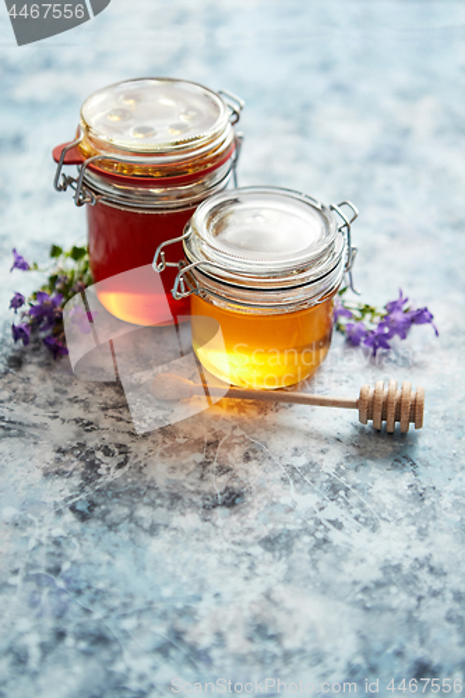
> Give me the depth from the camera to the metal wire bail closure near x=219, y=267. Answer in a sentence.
It's 578 mm away.
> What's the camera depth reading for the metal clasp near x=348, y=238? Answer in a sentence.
Its depth is about 620 mm.
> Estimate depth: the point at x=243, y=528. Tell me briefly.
Estimated at 556 mm.
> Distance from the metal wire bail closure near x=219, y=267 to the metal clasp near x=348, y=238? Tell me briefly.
About 88 mm, straight-line.
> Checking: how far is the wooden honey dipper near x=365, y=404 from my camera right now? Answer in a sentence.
The depth is 591 mm.
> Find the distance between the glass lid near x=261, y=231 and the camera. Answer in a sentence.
The camera is 603 mm from the glass lid near x=261, y=231.
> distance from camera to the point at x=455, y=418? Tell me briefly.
Roughly 619 mm from the viewpoint.
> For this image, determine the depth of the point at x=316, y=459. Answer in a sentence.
It's 593 mm away.
